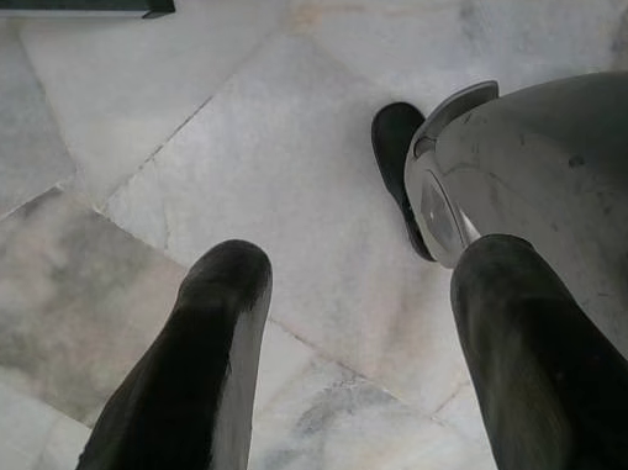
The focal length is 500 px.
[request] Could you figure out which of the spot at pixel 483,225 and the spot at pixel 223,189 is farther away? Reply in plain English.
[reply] It would be the spot at pixel 223,189.
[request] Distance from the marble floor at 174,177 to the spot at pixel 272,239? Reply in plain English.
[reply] Around 13.5 cm.
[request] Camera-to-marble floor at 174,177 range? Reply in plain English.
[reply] The depth is 58.5 cm.
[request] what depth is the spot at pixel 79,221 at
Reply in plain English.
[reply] The spot at pixel 79,221 sits about 60.6 cm away.
